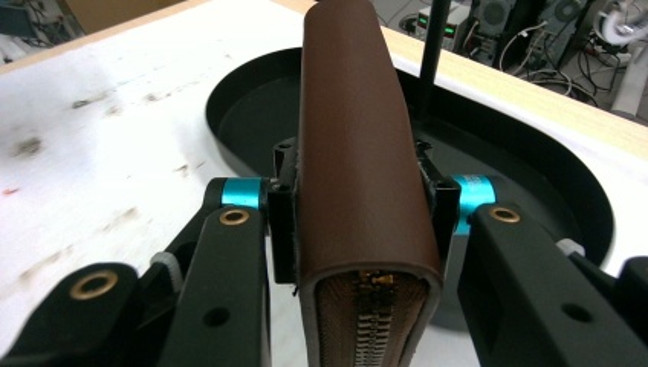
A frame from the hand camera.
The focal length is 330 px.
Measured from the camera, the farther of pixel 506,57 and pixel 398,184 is pixel 506,57.
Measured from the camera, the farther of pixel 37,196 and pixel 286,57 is pixel 286,57.
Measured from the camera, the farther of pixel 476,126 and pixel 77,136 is pixel 77,136.
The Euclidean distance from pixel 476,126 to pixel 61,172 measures 33.4 centimetres.
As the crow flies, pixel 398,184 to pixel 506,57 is 169.5 centimetres.
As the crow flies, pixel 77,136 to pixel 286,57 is 20.6 centimetres.
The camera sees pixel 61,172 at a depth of 27.1 centimetres.
